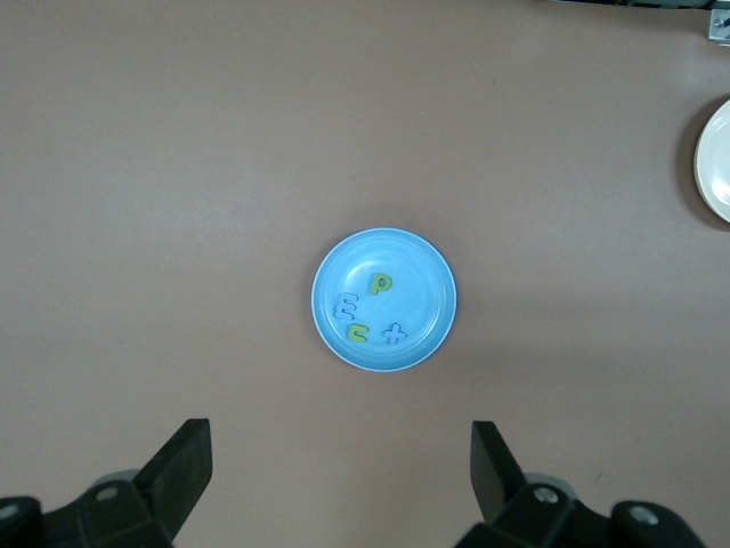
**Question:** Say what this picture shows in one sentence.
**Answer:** A blue plate holding small green and blue letter shapes sits on a beige surface, with black gripper fingers at the bottom and part of a white round dish at the right edge.

**Question:** distance from camera to point (386, 161) (mm)?
**Answer:** 623 mm

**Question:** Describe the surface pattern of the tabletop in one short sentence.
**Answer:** The tabletop is a plain, mostly uniform greyish beige with no bold pattern.

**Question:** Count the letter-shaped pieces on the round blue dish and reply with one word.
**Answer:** Four

